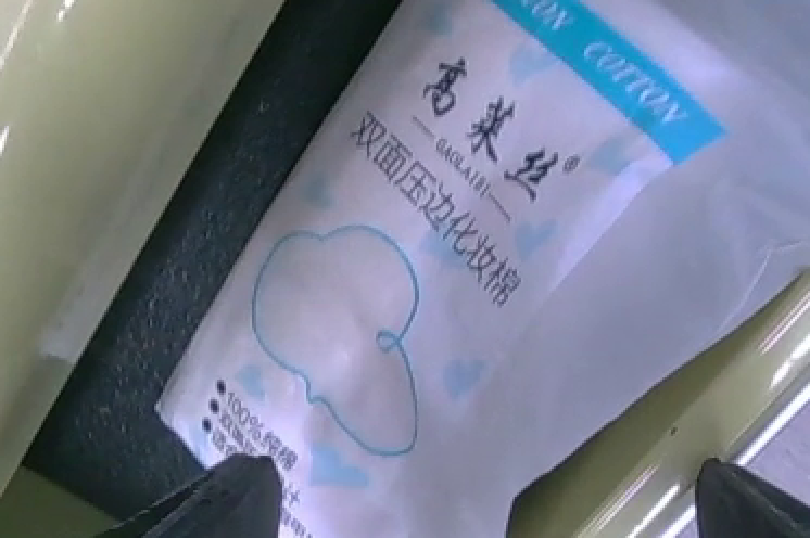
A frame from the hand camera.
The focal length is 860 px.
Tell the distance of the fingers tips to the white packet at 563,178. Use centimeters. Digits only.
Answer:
5.3
